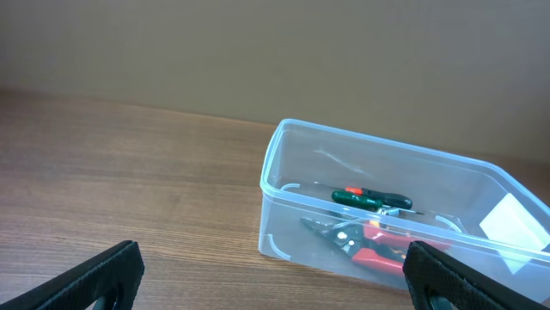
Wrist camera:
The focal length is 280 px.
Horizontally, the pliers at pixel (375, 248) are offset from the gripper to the right.
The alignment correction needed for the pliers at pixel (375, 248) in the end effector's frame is 10.5 centimeters right and 14.2 centimeters down.
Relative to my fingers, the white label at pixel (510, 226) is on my right.
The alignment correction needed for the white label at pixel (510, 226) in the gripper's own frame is 29.4 centimeters right and 15.9 centimeters down.
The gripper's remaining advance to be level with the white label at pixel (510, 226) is 20.1 centimeters.
